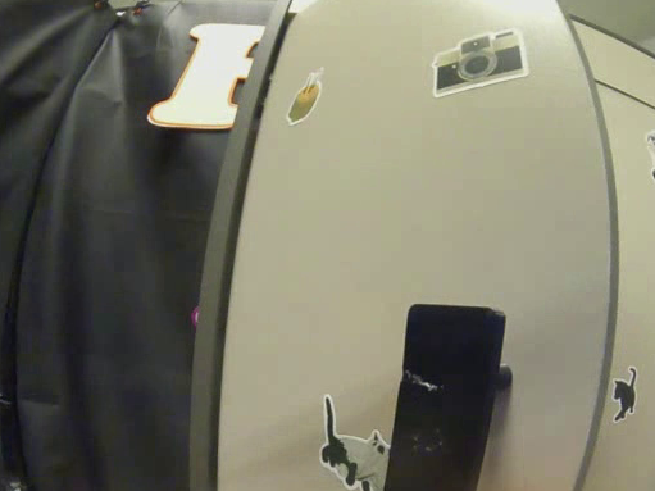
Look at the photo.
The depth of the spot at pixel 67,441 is 52.3 centimeters.
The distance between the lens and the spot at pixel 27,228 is 55.6 centimeters.
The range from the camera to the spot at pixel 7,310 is 50.2 centimeters.
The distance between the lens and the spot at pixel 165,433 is 56.2 centimeters.
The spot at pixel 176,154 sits 63.6 centimeters from the camera.
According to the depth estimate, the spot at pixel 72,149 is 60.7 centimeters from the camera.
